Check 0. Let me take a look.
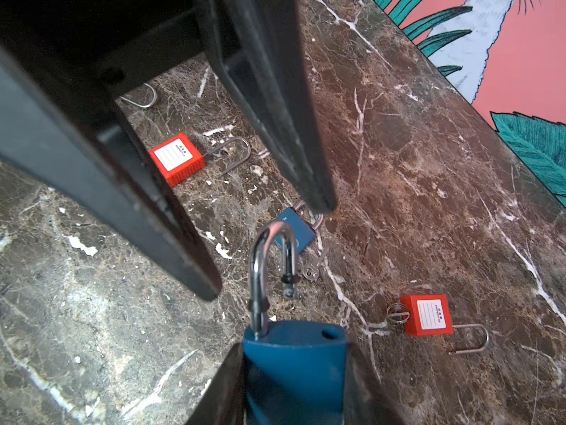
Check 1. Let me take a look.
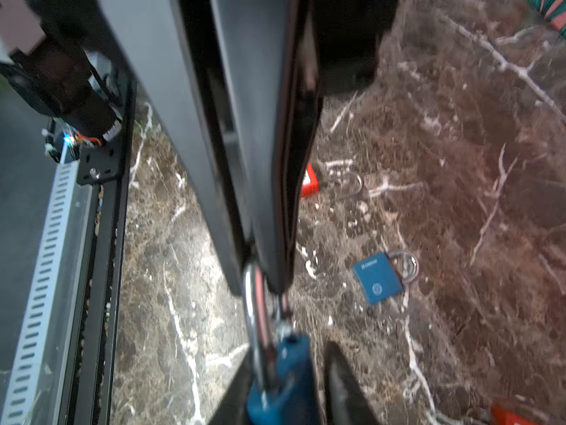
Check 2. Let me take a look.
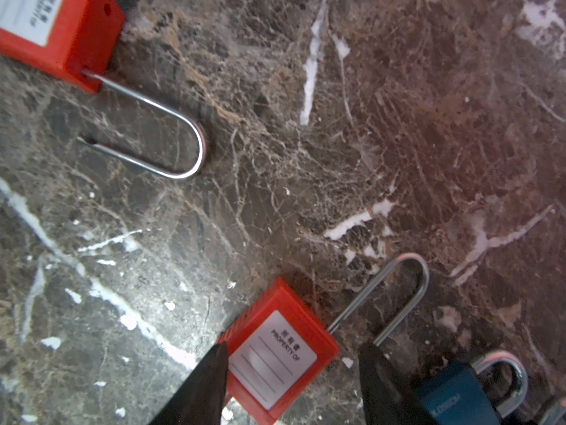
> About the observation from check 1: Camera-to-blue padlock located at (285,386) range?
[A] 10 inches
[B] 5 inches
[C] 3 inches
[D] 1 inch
[C]
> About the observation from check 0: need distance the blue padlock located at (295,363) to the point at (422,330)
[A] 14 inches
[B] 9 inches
[B]
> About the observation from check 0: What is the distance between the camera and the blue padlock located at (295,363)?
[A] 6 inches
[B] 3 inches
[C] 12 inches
[B]
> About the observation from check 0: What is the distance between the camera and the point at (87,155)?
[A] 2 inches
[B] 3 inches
[A]
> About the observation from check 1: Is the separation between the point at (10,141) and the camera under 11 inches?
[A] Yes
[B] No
[B]
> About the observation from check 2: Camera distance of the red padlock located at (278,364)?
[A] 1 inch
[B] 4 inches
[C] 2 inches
[B]
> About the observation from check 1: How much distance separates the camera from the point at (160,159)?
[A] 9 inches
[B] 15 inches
[B]
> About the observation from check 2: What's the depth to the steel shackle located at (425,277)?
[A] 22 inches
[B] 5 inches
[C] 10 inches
[B]
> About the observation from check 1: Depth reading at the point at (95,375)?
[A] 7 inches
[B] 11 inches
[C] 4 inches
[B]
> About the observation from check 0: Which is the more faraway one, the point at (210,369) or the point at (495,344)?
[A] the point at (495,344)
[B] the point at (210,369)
[A]
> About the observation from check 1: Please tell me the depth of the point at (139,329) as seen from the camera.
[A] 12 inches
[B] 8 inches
[A]
